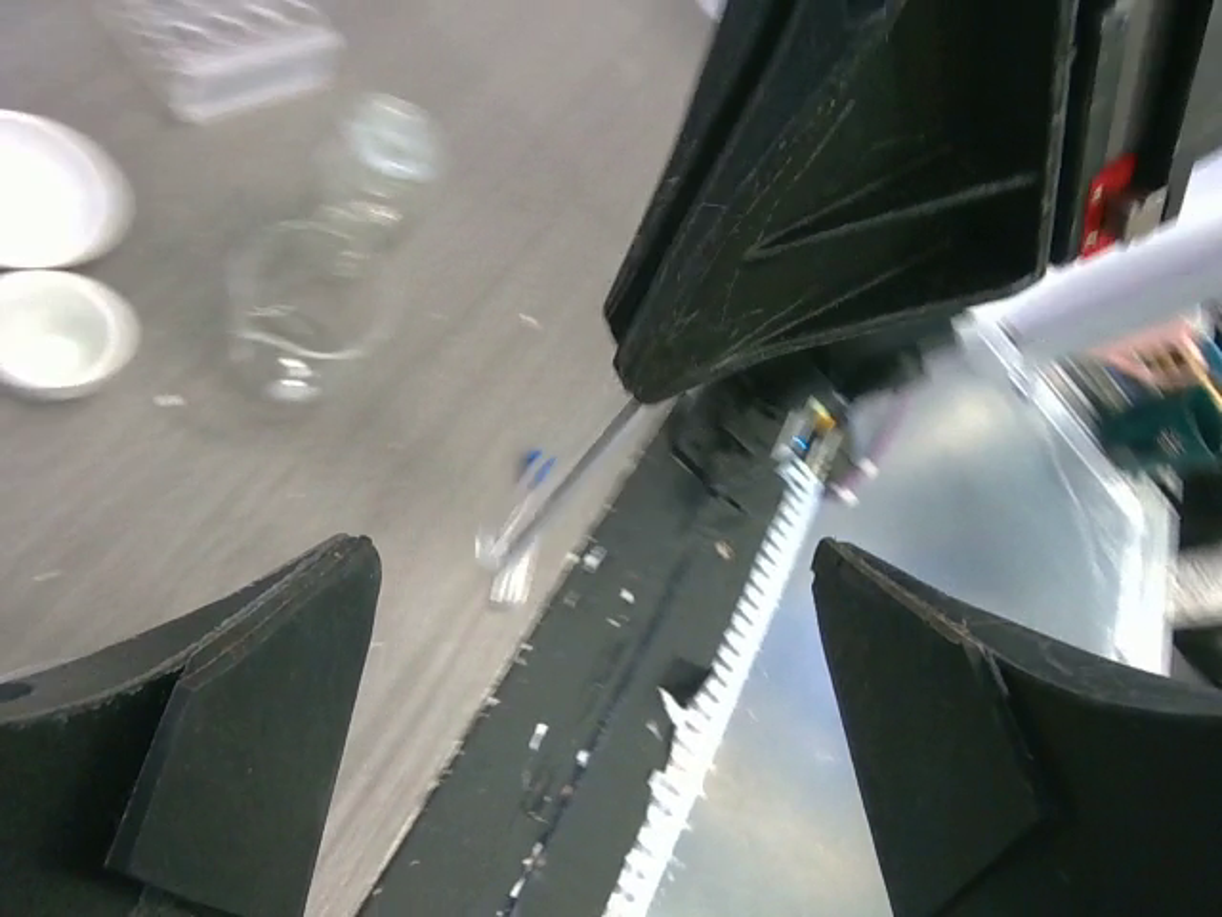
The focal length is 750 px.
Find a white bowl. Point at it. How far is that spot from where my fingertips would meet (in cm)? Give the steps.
Where the fingertips would meet: at (595, 554), depth ≈ 14.9 cm
White bowl: at (69, 333), depth ≈ 27.9 cm
Ahead = object depth − fingertip depth = 27.9 − 14.9 = 13.0 cm
Right of the fingertips ≈ -20.1 cm
Down from the fingertips ≈ -6.7 cm
Distance = √(ahead² + right² + down²) = √(13.0² + (-20.1)² + (-6.7)²) = 24.9 cm
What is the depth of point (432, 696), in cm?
33.9
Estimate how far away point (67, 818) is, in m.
0.06
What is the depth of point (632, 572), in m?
0.42
